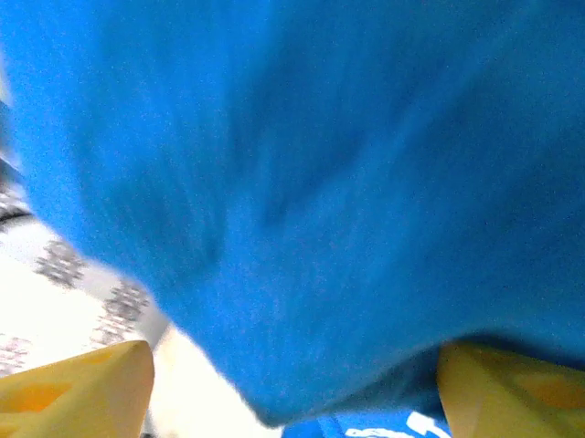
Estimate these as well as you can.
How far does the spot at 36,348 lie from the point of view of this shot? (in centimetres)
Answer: Approximately 63.1 cm
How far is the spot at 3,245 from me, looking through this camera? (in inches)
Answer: Approximately 22.9 in
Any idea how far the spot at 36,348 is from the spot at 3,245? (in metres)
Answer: Approximately 0.193 m
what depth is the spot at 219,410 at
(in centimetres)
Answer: Approximately 43.1 cm
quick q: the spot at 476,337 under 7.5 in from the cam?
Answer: Yes
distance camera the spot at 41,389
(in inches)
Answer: Approximately 2.8 in
